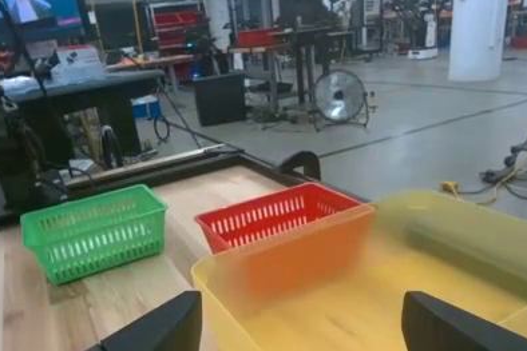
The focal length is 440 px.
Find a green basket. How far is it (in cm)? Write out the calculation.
Position in the image: (92, 234)
Opposite edges: (33, 251), (163, 216)
Size in the image = √((163 − 33)² + (251 − 216)²) = 135 px
Real size ≈ 13.7 cm
Distance from the camera = focal length × real size / size in the image = 440 × 13.7 / 135 = 44.7 cm
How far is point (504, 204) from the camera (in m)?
2.52
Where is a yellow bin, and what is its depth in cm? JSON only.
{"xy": [309, 338], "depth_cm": 35.0}
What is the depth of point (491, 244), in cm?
37.9
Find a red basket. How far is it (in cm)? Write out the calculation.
Position in the image: (253, 220)
Opposite edges: (204, 235), (337, 193)
Size in the image = √((337 − 204)² + (235 − 193)²) = 139 px
Real size ≈ 15.4 cm
Distance from the camera = focal length × real size / size in the image = 440 × 15.4 / 139 = 48.7 cm
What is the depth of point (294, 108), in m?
4.93
